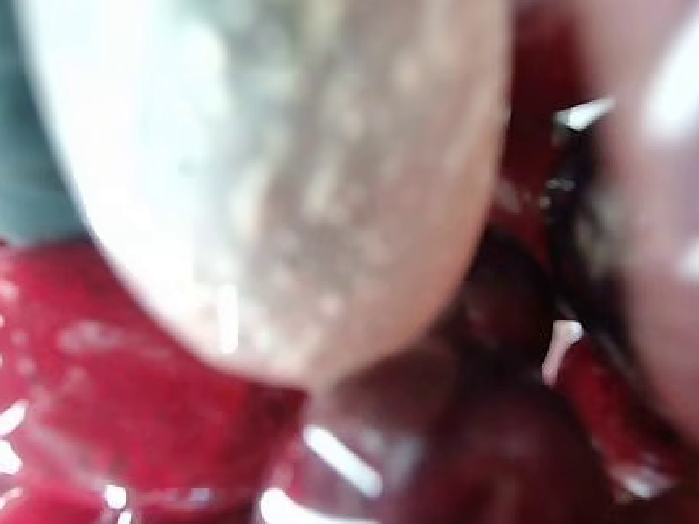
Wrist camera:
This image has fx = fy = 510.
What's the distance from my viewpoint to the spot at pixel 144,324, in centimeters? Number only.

6.8

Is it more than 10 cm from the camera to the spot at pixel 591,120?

no

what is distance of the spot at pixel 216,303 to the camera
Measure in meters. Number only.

0.061

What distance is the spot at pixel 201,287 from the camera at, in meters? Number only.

0.061

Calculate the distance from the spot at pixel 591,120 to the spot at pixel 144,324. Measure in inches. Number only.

2.5

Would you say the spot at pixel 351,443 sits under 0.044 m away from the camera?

no

